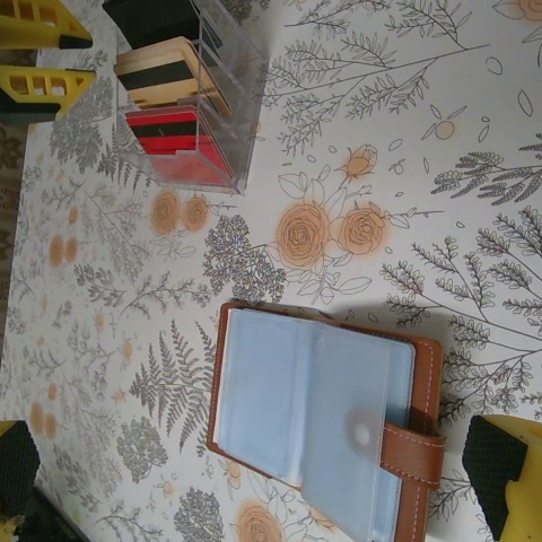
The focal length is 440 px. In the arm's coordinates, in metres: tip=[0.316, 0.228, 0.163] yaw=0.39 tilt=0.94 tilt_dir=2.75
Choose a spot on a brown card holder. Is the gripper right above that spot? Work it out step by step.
Brown card holder: pixel (412, 452)
Spot straight below the gripper: (478, 383)
Error right in the picture ≈ -0.020 m
Error up in the picture ≈ -0.027 m
Picture right, in the arm's axes = (cos(yaw), sin(yaw)) = (cos(0.39), sin(0.39)) = (0.925, 0.380)
Picture up, in the arm's axes = (-sin(yaw), cos(yaw)) = (-0.380, 0.925)
Move = error right × picture right + error up × picture up = -0.020 × (0.925, 0.380) + (-0.027) × (-0.380, 0.925) = (-0.008, -0.033) m
Target = tip + move = (0.316, 0.228) + (-0.008, -0.033) = (0.308, 0.195) m
Distance to move = √((-0.008)² + (-0.033)²) = 0.034 m
Lined up (within 0.02 m)? 0.034 ≥ 0.02, so no
